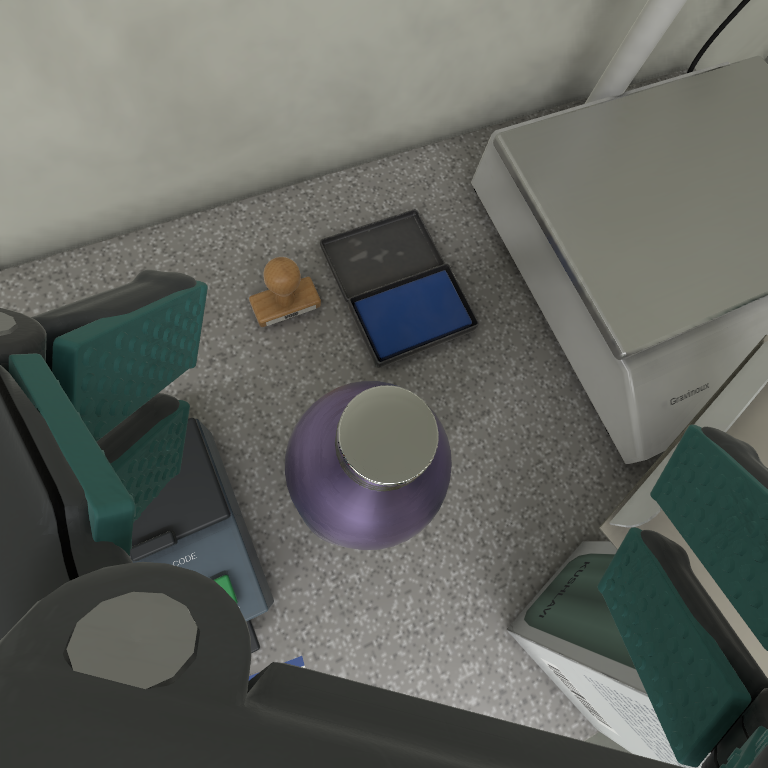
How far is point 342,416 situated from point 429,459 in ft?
0.127

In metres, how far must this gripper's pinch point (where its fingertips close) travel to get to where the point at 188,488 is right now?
0.307

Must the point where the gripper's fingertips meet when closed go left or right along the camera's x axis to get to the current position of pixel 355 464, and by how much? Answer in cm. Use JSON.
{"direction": "left", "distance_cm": 2.0}

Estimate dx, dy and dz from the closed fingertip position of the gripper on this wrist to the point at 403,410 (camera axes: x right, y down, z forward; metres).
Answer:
(-0.001, -0.005, 0.087)

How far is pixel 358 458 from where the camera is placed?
0.681 feet

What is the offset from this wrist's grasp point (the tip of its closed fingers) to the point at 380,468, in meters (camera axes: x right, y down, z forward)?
(-0.010, 0.018, 0.080)

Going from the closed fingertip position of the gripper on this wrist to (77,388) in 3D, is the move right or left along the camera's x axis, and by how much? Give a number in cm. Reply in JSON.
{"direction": "left", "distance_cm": 5.4}

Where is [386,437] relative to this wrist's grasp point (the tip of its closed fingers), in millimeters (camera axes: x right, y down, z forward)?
(-8, 6, 83)

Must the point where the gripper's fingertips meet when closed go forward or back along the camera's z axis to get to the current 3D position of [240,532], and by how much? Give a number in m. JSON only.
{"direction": "forward", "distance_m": 0.267}

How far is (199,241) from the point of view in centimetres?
52.0

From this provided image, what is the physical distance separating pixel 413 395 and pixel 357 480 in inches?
1.66

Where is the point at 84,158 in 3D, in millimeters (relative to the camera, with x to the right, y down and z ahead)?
(-237, -179, 418)

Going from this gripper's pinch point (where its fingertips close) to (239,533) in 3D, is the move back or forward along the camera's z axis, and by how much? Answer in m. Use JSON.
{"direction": "forward", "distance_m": 0.264}

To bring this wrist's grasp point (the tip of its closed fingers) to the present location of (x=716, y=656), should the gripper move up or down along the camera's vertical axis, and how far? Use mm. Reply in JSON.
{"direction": "down", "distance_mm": 35}

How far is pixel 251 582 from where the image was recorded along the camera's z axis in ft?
1.257

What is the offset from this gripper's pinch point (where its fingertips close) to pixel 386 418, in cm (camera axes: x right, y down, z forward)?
(-0.8, -0.2, 8.6)

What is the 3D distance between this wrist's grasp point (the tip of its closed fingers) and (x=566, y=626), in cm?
31.8

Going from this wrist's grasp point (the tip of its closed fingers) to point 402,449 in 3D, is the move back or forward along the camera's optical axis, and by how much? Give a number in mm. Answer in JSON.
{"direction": "forward", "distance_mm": 83}

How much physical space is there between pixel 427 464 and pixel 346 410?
0.039 meters

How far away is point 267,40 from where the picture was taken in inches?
15.41
